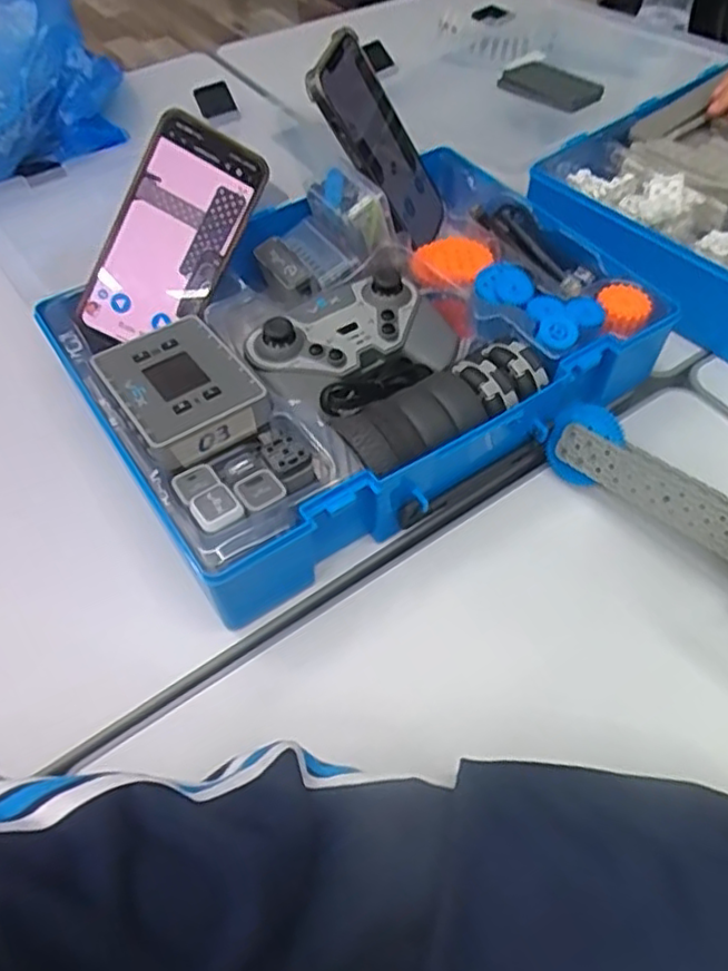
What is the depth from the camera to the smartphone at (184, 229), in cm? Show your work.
Edge pixels: (206, 124), (92, 352)
True size across the view ≈ 17.6 cm
Apparent size = √((206 - 92)² + (352 - 124)²) = 255 px
Focal length ≈ 690 px
Distance from the camera = focal length · true size / apparent size = 690 · 17.6 / 255 = 47.6 cm
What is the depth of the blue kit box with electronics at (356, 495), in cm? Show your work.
Edge pixels: (198, 584), (667, 297)
True size across the view ≈ 38.9 cm
Apparent size = √((667 - 198)² + (584 - 297)²) = 550 px
Distance from the camera = focal length · true size / apparent size = 690 · 38.9 / 550 = 48.8 cm
